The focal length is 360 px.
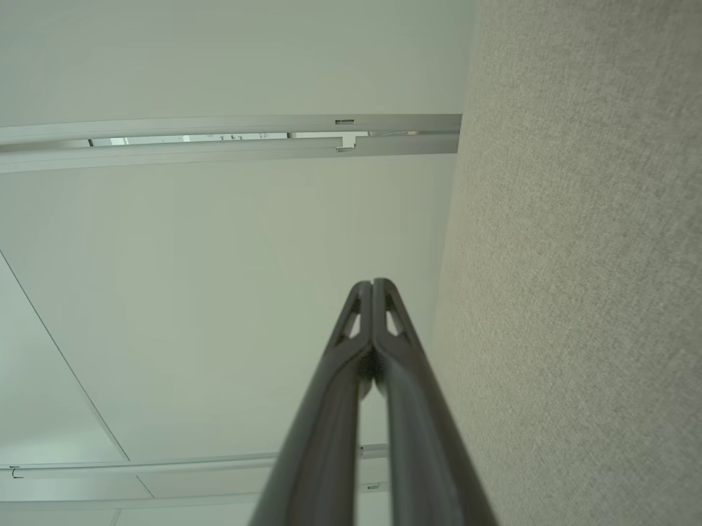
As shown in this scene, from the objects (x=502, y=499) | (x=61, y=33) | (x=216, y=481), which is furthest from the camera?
(x=216, y=481)

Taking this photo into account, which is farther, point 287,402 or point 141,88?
point 287,402

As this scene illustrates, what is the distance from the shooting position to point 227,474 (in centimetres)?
128.2

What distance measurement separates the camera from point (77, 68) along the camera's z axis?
0.603 metres

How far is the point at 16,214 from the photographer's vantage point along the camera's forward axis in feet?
2.435

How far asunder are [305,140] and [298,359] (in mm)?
584

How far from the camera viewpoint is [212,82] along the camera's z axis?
62.6cm

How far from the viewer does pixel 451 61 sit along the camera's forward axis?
626 mm

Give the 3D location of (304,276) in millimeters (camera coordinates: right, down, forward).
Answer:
(-107, 33, 843)

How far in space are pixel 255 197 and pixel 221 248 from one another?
14.5 cm

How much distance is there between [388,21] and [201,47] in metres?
0.315

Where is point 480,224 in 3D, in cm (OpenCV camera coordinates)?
(11.5, -3.4, 31.8)

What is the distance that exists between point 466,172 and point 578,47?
186 millimetres

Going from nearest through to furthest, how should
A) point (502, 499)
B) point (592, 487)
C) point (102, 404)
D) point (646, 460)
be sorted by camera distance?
point (646, 460)
point (592, 487)
point (502, 499)
point (102, 404)

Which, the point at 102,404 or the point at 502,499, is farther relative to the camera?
the point at 102,404

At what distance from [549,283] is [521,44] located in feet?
0.531

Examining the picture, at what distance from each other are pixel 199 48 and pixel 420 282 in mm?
642

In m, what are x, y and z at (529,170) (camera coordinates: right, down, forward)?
(0.116, -0.059, 0.228)

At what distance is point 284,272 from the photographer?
0.833 meters

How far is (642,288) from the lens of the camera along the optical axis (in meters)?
0.146

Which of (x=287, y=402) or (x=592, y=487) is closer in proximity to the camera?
(x=592, y=487)

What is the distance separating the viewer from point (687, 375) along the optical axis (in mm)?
127

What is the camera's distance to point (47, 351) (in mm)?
933
